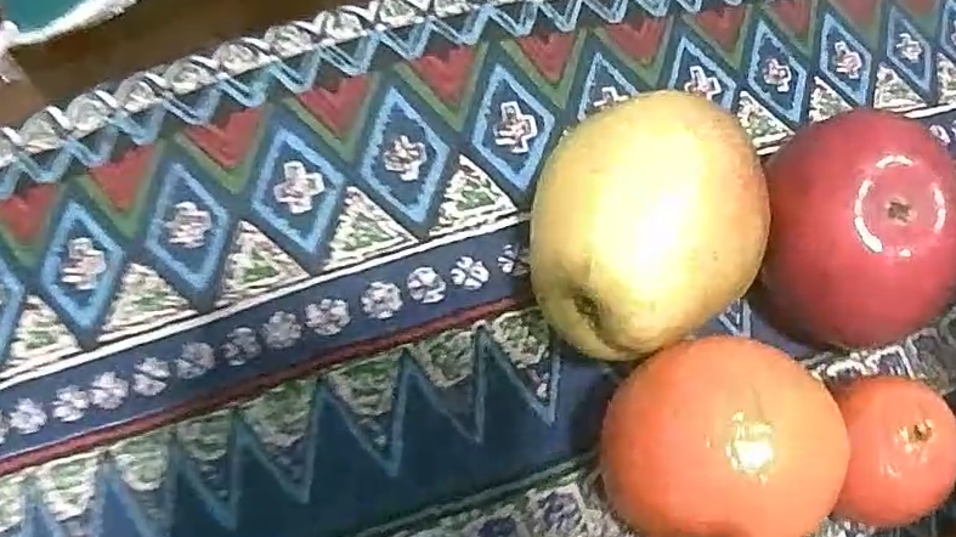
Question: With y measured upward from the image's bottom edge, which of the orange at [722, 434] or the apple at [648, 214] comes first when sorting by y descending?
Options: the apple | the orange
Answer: the apple

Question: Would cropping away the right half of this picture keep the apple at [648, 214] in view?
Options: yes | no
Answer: no

